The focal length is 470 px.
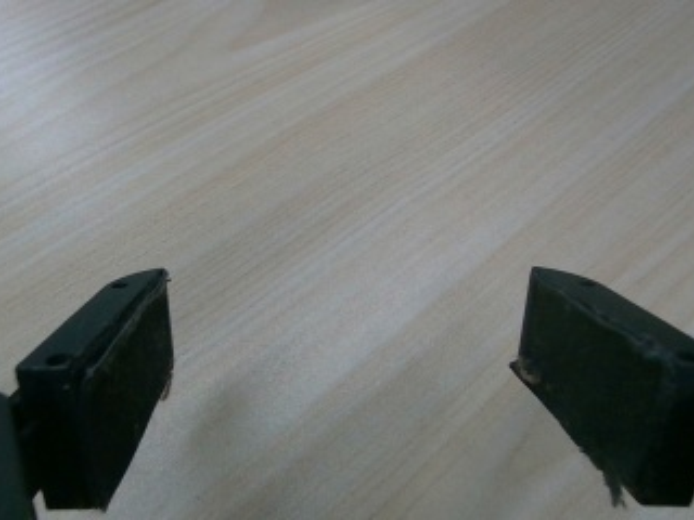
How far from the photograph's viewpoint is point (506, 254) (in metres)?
0.147

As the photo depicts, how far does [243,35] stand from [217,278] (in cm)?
11.8

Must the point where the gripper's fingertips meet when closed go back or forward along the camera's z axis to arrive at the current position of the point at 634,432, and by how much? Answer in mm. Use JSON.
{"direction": "back", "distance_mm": 44}

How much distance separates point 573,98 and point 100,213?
17.7 centimetres

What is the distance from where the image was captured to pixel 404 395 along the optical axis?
4.83 inches

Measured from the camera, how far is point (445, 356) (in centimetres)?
12.9

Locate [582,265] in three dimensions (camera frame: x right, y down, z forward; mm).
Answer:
(70, 2, 147)

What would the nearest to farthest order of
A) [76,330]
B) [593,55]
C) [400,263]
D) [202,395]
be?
[76,330] → [202,395] → [400,263] → [593,55]

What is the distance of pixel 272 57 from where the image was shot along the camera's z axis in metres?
0.190

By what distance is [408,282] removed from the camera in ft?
0.459

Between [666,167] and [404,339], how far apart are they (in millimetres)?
115

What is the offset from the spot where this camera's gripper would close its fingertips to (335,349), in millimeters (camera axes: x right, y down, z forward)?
(-4, 17, 14)

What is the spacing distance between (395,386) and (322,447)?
0.024m

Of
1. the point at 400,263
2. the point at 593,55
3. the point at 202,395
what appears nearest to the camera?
the point at 202,395

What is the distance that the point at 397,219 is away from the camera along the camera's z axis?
5.97 inches

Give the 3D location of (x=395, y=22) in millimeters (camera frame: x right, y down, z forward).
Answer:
(21, -103, 206)

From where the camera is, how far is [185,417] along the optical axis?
0.116 m

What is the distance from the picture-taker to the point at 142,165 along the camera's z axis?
15.7 centimetres

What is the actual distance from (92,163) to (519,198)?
0.145m

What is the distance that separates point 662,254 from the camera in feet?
0.494

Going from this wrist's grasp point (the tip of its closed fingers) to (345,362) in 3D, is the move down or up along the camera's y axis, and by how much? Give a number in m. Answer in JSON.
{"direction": "down", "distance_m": 0.020}

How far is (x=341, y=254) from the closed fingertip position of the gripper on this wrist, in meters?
0.031

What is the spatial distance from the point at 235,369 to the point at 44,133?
11.7 cm

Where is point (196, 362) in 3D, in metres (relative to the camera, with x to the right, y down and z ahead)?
(-0.040, 0.028, 0.123)

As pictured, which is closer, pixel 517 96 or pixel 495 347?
pixel 495 347

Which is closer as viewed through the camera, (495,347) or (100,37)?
(495,347)

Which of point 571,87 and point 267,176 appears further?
point 571,87
